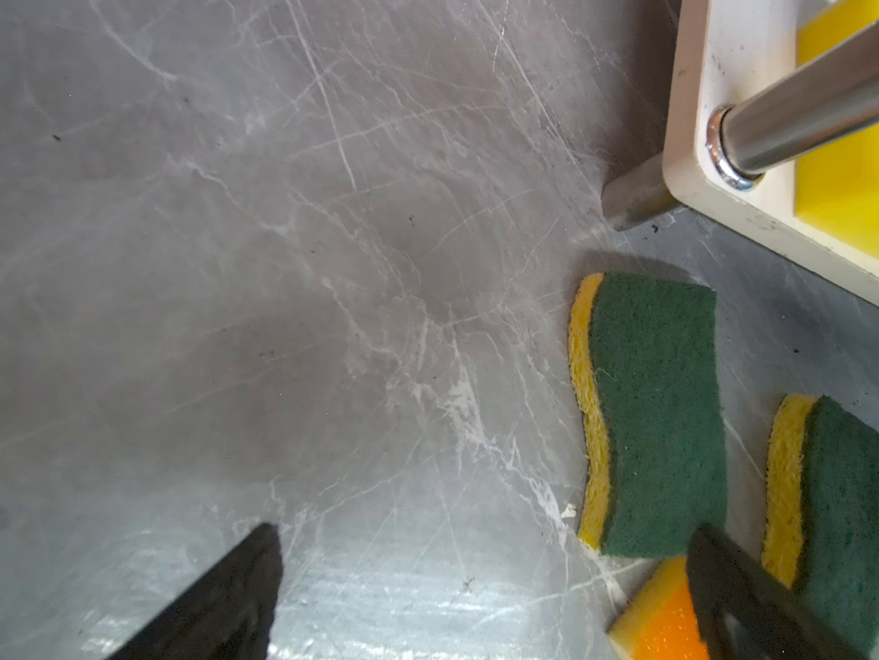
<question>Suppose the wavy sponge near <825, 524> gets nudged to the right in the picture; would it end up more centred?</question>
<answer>no</answer>
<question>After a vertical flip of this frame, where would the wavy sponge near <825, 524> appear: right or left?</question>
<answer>right</answer>
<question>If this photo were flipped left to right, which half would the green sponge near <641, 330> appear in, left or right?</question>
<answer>left</answer>
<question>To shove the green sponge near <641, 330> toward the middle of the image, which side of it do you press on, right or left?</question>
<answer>right</answer>
